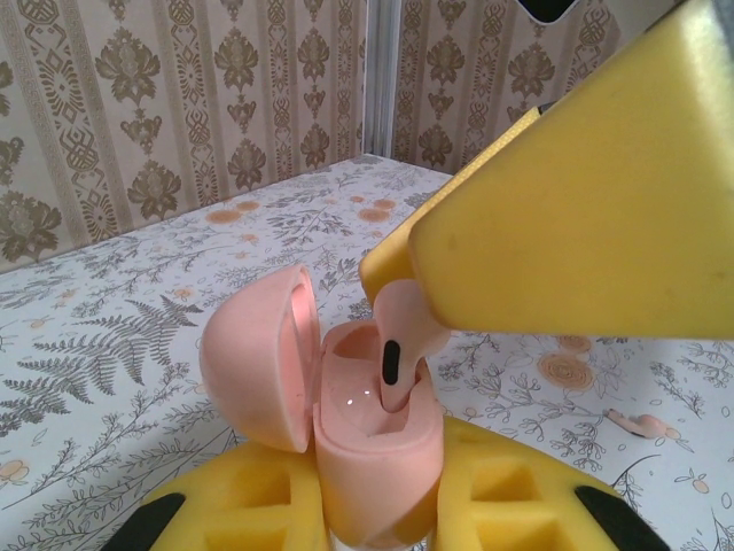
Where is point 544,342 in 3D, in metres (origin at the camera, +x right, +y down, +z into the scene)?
(0.140, 0.054, 0.360)

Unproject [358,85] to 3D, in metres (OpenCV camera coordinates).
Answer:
(-0.022, -0.330, 0.771)

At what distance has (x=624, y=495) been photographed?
246 millimetres

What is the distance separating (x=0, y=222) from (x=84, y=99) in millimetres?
145

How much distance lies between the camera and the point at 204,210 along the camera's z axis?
0.55 m

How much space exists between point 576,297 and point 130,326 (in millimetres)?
373

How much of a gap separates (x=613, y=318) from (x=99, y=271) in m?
0.47

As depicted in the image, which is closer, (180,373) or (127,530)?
(127,530)

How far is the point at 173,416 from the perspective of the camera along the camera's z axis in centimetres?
27.8

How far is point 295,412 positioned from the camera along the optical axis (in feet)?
0.21

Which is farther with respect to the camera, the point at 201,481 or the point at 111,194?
the point at 111,194

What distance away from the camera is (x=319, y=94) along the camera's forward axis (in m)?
0.71

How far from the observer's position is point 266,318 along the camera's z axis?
0.07 meters

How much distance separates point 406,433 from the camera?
0.212 ft

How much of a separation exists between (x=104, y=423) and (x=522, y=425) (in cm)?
26.1

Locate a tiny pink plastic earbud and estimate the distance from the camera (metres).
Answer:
(398, 342), 0.077 metres

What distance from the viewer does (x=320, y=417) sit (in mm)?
69

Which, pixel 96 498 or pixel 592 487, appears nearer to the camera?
pixel 592 487
